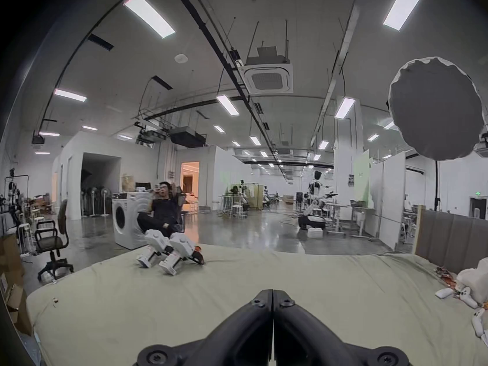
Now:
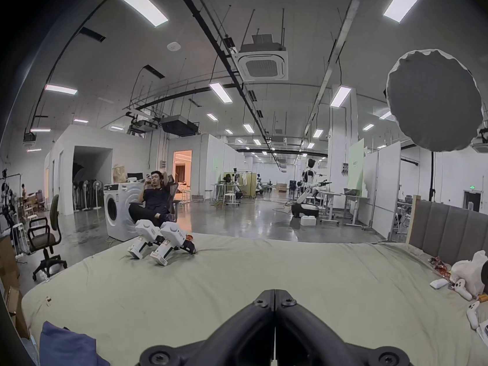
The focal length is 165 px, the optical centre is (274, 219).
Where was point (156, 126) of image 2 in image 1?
[164, 137]
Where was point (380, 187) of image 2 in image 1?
[386, 197]
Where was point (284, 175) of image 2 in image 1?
[291, 187]
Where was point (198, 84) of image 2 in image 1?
[206, 96]
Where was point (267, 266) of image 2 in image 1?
[273, 277]
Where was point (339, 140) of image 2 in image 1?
[344, 152]
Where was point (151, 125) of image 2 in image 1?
[159, 135]
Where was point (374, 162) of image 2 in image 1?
[380, 173]
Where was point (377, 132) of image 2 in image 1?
[381, 142]
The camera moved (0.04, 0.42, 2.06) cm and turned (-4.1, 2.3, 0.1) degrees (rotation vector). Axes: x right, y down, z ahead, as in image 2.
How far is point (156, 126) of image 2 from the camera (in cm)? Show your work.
Match in image 1: (164, 137)
Lens distortion: too large to triangulate
Depth ~ 519.0 cm
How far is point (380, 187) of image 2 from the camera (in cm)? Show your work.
Match in image 1: (386, 197)
Lens distortion: too large to triangulate
Depth ~ 285.2 cm
